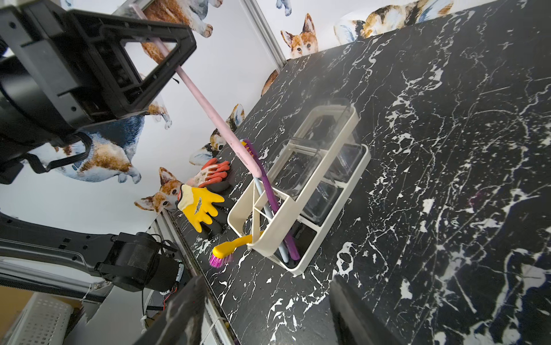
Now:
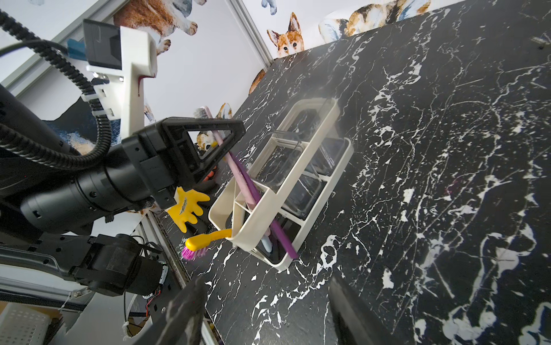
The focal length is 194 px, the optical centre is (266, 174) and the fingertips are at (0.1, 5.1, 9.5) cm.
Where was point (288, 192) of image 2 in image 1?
[306, 200]
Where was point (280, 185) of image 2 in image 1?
[298, 192]
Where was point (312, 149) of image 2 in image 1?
[331, 157]
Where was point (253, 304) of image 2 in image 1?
[269, 306]
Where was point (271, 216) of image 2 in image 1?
[290, 223]
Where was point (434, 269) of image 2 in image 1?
[455, 282]
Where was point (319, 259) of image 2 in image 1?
[335, 266]
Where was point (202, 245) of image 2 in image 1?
[228, 252]
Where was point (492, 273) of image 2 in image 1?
[517, 290]
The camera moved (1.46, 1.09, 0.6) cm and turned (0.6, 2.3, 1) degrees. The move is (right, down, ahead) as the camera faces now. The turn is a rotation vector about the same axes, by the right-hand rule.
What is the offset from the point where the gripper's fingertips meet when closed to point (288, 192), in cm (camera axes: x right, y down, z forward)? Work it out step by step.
In image 1: (306, 200)
Lens distortion: small, but non-square pixels can throw off triangulation
Estimated depth: about 24.2 cm
Right of the camera: about 2.7 cm
Down from the camera: about 2.1 cm
From the fingertips = (right, down, depth) - fingertips = (2.7, 2.1, 24.2) - (0.1, 5.1, 9.5) = (2.6, -3.0, 14.7) cm
Would the fingertips close on that exact spot? no
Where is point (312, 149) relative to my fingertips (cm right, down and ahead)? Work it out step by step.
In image 1: (331, 157)
Lens distortion: small
Without the rotation = (331, 157) rotated by (-0.6, -2.3, -1) degrees = (322, 158)
Shift in x = 322 - 312 = 10 px
Pixels from centre = 322 - 266 = 56 px
Depth = (focal length * move right - pixels from centre * move ahead) / shift = (194 * 1.46 - 56 * 0.6) / 10 = (283.24 - 33.6) / 10 = 249.64 / 10 = 25.0 cm
Right of the camera: about 5.9 cm
Down from the camera: about -3.0 cm
From the fingertips = (right, down, depth) - fingertips = (5.9, -3.0, 25.0) - (0.1, 5.1, 9.5) = (5.8, -8.1, 15.5) cm
Would the fingertips close on that exact spot? no
